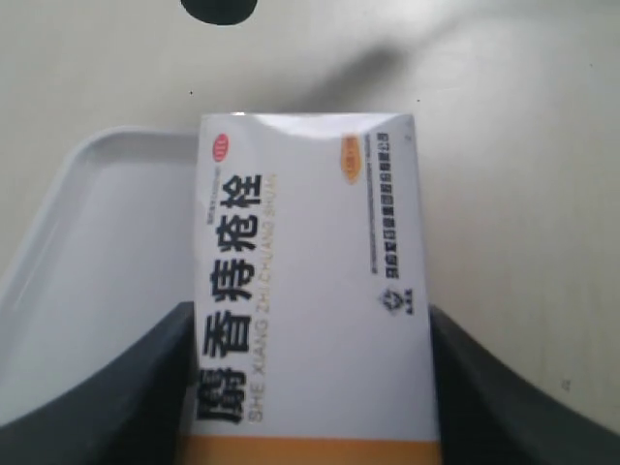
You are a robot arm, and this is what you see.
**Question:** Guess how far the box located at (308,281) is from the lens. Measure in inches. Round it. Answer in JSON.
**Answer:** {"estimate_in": 4}

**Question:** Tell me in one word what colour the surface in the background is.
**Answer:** Beige

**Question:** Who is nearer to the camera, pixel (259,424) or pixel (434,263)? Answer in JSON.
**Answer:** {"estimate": "pixel (259,424)"}

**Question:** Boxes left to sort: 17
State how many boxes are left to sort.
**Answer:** There are 17 boxes left to sort.

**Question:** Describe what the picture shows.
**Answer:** A white medicine box with Chinese writing and an orange edge sits between two dark gripper fingers, above a pale surface with a white tray-like object on it.

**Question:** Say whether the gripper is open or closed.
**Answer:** The gripper is partly open, with its fingers on either side of a box.

